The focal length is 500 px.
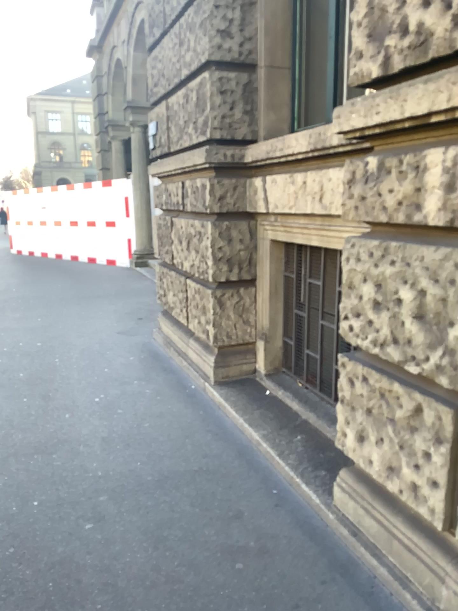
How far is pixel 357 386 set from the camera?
2086mm

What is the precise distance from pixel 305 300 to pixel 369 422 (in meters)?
1.45

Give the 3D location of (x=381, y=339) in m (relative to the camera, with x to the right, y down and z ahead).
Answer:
(0.58, 0.15, 1.90)

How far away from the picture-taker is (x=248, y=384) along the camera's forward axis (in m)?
3.80

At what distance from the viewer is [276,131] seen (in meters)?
3.62

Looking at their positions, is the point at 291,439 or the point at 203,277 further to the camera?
the point at 203,277

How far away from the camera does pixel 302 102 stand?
383 cm

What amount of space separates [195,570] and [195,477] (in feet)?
2.30

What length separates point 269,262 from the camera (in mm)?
3650

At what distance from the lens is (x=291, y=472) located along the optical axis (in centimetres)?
264

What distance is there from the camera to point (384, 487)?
1.99m

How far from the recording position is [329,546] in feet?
6.99

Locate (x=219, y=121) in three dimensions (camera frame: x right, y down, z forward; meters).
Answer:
(-0.06, -1.26, 3.57)

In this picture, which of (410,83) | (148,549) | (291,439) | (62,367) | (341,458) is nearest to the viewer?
(410,83)

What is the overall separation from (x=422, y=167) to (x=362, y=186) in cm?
31

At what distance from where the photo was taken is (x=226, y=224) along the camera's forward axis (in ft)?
12.2

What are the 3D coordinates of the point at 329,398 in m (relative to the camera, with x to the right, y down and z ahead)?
(0.67, 0.66, 3.28)

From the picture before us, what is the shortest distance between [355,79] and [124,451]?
2.38 m

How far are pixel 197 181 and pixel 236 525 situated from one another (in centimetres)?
257

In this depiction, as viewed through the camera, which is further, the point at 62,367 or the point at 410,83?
the point at 62,367

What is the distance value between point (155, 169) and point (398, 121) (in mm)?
3309

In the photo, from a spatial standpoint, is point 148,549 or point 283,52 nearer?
point 148,549

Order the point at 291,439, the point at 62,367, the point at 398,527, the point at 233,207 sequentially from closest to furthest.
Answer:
the point at 398,527 → the point at 291,439 → the point at 233,207 → the point at 62,367
